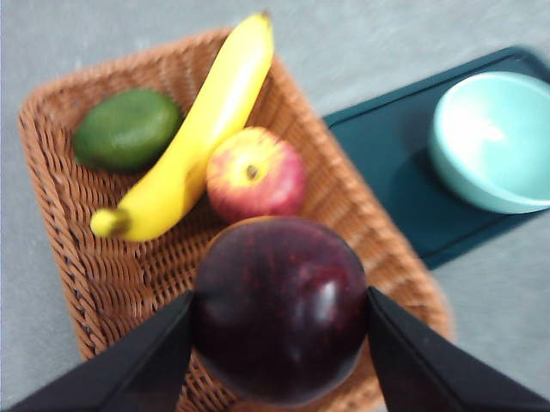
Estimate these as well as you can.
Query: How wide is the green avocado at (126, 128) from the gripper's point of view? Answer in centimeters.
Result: about 6.0 cm
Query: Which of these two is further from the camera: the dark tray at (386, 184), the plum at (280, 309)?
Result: the dark tray
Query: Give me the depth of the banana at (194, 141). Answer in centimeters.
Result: about 28.3 cm
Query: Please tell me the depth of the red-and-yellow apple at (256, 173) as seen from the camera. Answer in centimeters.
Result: about 25.5 cm
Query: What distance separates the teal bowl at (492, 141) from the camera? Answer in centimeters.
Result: about 36.2 cm
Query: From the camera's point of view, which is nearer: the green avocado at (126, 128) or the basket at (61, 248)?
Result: the basket
